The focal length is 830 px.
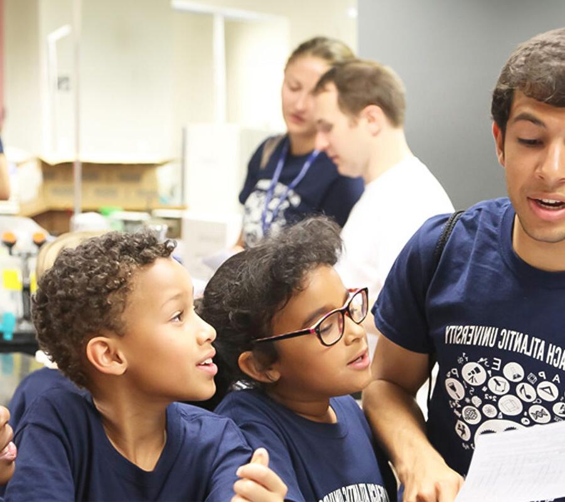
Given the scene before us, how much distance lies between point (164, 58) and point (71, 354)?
6286 millimetres

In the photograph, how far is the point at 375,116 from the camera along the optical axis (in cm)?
211

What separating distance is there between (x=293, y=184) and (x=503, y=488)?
1598mm

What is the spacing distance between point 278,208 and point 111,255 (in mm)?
1425

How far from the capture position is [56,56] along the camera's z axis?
22.1 ft

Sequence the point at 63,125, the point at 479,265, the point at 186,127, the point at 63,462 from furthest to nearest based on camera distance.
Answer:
the point at 63,125 > the point at 186,127 > the point at 479,265 > the point at 63,462

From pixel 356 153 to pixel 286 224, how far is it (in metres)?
0.46

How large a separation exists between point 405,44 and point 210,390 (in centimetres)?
129

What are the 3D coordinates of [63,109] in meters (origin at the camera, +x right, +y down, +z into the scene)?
(-1.78, -1.15, 6.80)

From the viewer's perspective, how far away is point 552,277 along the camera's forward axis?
1.20 m

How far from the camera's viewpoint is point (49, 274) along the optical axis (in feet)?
3.90

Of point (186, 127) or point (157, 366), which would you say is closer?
point (157, 366)

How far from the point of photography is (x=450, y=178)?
1976mm

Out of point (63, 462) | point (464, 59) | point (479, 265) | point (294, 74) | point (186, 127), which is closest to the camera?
point (63, 462)

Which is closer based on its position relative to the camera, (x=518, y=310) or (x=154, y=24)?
(x=518, y=310)

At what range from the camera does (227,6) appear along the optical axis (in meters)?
7.03

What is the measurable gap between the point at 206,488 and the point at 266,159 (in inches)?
67.7

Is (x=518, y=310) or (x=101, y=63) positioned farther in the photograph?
(x=101, y=63)

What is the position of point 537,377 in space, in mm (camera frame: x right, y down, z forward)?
(363, 180, 1189)

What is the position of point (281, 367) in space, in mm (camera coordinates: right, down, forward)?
(-2, 186, 1330)

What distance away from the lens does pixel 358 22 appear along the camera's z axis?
2277 millimetres

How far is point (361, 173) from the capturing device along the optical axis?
2.17 meters

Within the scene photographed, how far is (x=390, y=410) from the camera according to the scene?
1373 mm
